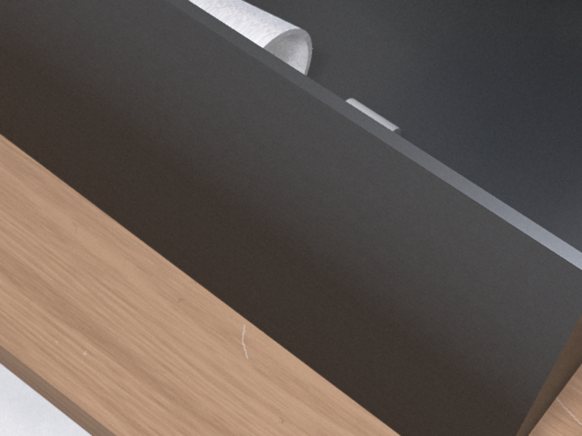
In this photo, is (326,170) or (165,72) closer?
(326,170)

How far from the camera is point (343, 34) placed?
22.47 inches

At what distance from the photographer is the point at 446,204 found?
32.0 centimetres

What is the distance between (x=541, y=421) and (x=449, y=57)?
20.2 centimetres

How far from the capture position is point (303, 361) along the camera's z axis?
1.527 ft

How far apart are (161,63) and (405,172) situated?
103 mm

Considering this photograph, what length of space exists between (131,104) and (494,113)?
0.209 metres

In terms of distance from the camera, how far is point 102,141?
453 millimetres

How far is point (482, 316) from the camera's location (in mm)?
347

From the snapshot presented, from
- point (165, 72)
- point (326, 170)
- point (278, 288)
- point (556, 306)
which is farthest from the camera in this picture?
point (278, 288)

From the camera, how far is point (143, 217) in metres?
0.478

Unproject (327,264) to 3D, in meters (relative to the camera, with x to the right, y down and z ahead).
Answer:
(0.013, 0.017, 0.393)

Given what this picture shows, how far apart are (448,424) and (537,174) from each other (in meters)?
0.160

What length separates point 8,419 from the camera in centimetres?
110.4

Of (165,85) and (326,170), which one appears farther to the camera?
(165,85)

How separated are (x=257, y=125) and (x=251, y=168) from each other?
0.085 feet

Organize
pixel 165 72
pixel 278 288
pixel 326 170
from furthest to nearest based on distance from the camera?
pixel 278 288 > pixel 165 72 > pixel 326 170

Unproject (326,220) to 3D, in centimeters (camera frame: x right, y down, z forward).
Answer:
(1.2, 0.1, 37.3)

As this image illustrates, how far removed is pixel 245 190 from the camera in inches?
15.64

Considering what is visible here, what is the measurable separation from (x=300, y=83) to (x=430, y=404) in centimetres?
14.7

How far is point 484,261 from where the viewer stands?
1.068 feet

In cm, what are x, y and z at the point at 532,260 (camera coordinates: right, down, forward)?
(6.9, 1.2, 30.9)
